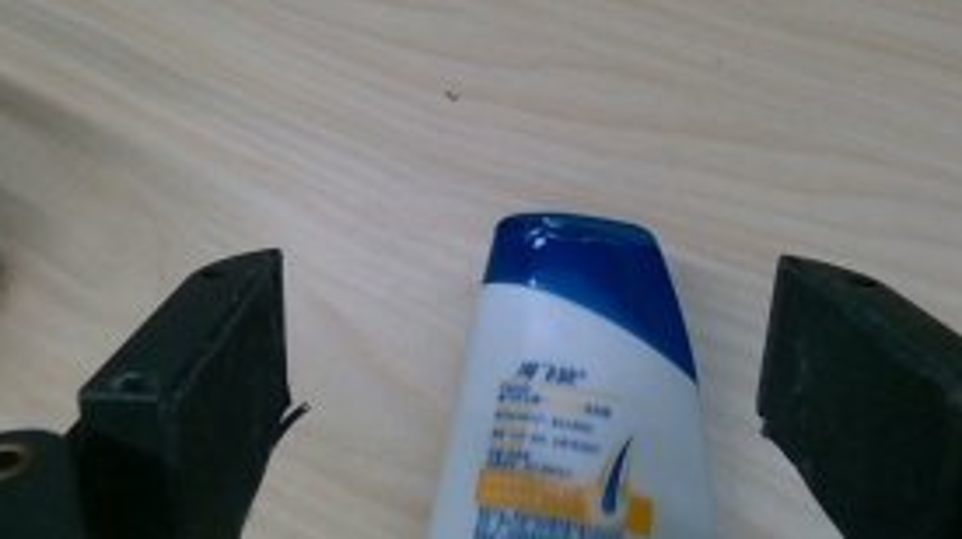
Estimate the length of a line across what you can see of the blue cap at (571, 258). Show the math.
True size ≈ 4.6 cm
Edges: (498, 225), (679, 308)
Apparent size = √((679 - 498)² + (308 - 225)²) = 199 px
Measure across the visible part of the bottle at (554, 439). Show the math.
True size ≈ 5.3 cm
Edges: (449, 439), (701, 439)
Apparent size = 701 - 449 = 252 px
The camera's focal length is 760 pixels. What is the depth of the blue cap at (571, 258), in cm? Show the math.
Distance from the camera = focal length · true size / apparent size = 760 · 4.6 / 199 = 17.6 cm
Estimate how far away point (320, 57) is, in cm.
26.4
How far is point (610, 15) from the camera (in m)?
0.258
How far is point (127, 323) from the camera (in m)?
0.219
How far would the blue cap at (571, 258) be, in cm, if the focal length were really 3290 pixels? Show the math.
Distance from the camera = focal length · true size / apparent size = 3290 · 4.6 / 199 = 76.1 cm
